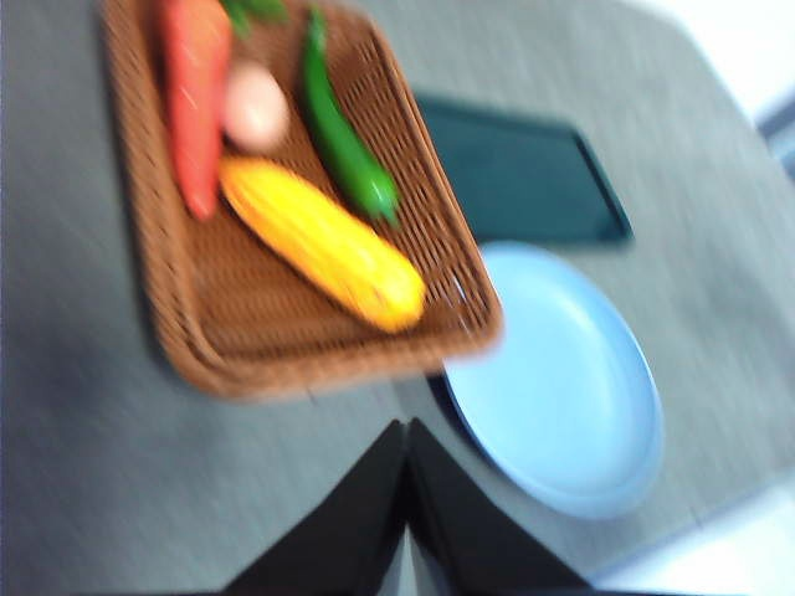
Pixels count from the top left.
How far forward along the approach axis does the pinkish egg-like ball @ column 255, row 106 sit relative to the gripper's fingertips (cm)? 26.8 cm.
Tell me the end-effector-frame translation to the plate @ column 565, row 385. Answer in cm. Right by 12.4 cm, down by 14.8 cm and forward by 28.7 cm.
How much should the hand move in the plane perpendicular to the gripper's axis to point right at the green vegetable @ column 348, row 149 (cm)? Left by 4.1 cm and up by 3.1 cm.
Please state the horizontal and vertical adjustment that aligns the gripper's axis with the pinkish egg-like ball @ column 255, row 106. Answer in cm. Left by 9.5 cm and up by 6.0 cm.
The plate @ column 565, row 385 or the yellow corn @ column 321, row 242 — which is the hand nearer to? The yellow corn.
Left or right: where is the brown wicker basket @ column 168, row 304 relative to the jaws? Left.
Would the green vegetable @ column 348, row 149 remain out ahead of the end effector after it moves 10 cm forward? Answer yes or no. Yes.
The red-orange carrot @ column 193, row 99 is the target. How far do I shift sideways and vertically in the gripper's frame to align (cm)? Left by 12.7 cm and up by 6.4 cm.
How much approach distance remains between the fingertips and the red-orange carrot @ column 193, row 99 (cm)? 24.8 cm.
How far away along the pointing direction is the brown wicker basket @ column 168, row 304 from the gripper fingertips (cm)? 12.6 cm.
